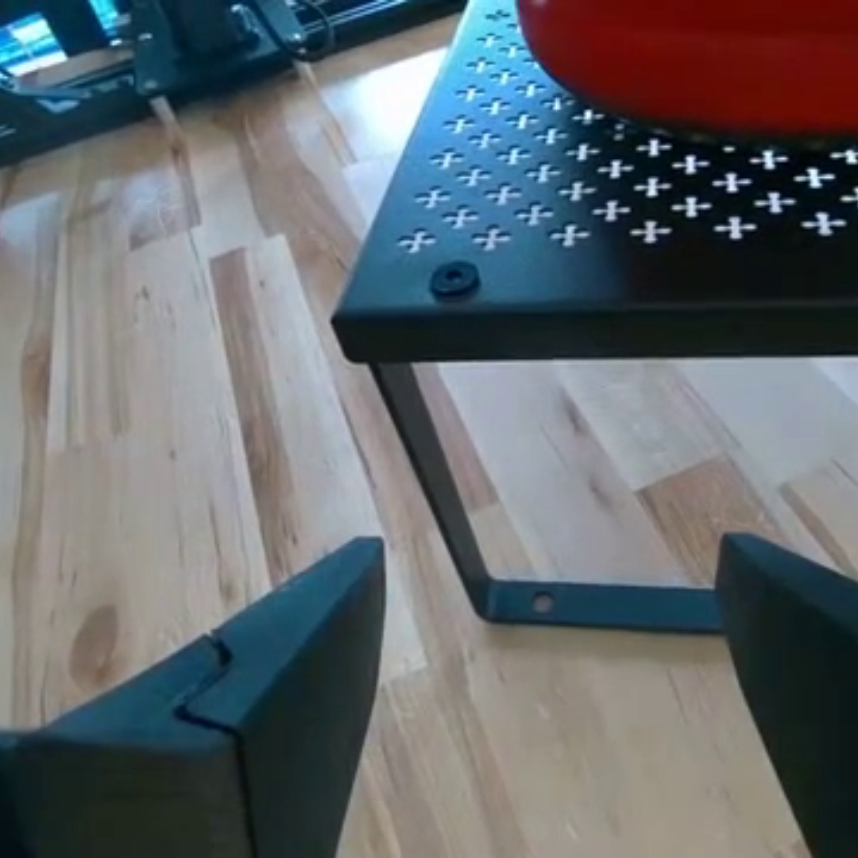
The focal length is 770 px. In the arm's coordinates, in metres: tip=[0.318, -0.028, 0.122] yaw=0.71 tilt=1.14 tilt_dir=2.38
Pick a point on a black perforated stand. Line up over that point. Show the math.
Black perforated stand: pixel (585, 237)
Spot straight below the gripper: (642, 837)
Gap right in the image ~ 0.008 m (as if seen from straight overhead; perspective puts the point's pixel left of the landing spot)
Gap up in the image ~ 0.072 m
Image right, in the arm's axes = (cos(yaw), sin(yaw)) = (cos(0.71), sin(0.71)) = (0.758, 0.652)
Image up, in the arm's axes = (-sin(yaw), cos(yaw)) = (-0.652, 0.758)
Move = gap right * image right + gap up * image up = 0.008 * (0.758, 0.652) + 0.072 * (-0.652, 0.758) = (-0.041, 0.060) m
Target = tip + move = (0.318, -0.028) + (-0.041, 0.060) = (0.277, 0.032) m
Distance to move = sqrt((-0.041)**2 + 0.060**2) = 0.073 m
Already lined up (within 0.02 m)? 0.073 >= 0.02, so no
